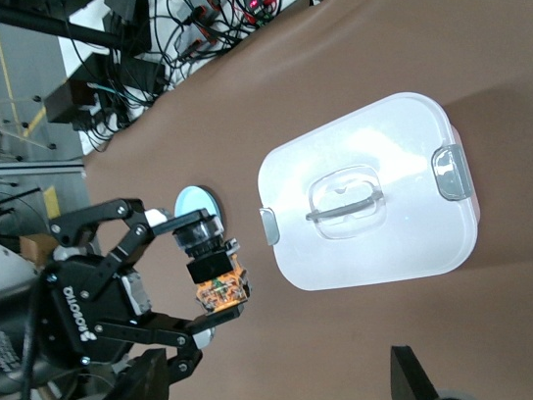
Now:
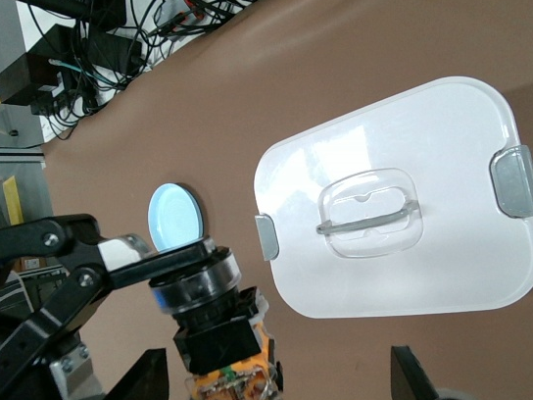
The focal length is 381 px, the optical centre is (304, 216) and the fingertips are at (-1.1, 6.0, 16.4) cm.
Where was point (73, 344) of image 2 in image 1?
[132, 270]
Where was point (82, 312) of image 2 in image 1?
[137, 250]
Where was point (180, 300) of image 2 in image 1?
[189, 240]
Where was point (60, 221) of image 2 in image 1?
[125, 200]
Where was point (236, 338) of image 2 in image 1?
[220, 262]
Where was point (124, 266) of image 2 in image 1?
[159, 224]
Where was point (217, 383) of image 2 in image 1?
[210, 288]
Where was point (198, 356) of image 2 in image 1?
[199, 273]
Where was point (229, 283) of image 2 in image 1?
[216, 232]
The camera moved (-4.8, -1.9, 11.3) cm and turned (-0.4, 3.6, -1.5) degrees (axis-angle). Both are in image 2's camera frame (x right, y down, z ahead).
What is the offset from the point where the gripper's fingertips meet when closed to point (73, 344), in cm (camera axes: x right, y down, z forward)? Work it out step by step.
Same point in image 1: (132, 270)
Lens distortion: small
With the camera's turn undone = (132, 270) rotated by (0.4, -3.6, 1.5) degrees = (101, 264)
Disparity in y = 264 - 344 = -80 px
Pixels from centre = 264 - 216 = 48 px
Depth = (focal length * move down - pixels from centre * move ahead) / disparity = (381 * (-1.9) - 48 * 11.3) / (-80) = (-723.9 - 542.4) / (-80) = -1266.3 / (-80) = 15.8 cm
Right of the camera = (x - centre x) * depth / focal length = (73 - 304) * 15.8 / 381 = -9.6 cm
Down from the camera = (y - centre y) * depth / focal length = (344 - 216) * 15.8 / 381 = 5.3 cm
From the fingertips = (right, down, depth) - fingertips = (-9.6, 5.3, 15.8) - (-1.1, 6.0, 16.4) = (-8.5, -0.7, -0.6) cm
Between the fingers? no
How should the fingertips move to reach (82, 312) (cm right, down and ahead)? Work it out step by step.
Same point in image 1: (137, 250)
Lens distortion: small
With the camera's turn undone = (137, 250) rotated by (0.4, -3.6, 1.5) degrees = (107, 243)
Disparity in y = 243 - 312 = -69 px
Pixels from centre = 243 - 216 = 27 px
Depth = (focal length * move down - pixels from centre * move ahead) / disparity = (381 * (-1.9) - 27 * 11.3) / (-69) = (-723.9 - 305.1) / (-69) = -1029 / (-69) = 14.9 cm
Right of the camera = (x - centre x) * depth / focal length = (82 - 304) * 14.9 / 381 = -8.7 cm
Down from the camera = (y - centre y) * depth / focal length = (312 - 216) * 14.9 / 381 = 3.8 cm
From the fingertips = (right, down, depth) - fingertips = (-8.7, 3.8, 14.9) - (-1.1, 6.0, 16.4) = (-7.6, -2.2, -1.5) cm
Between the fingers? no
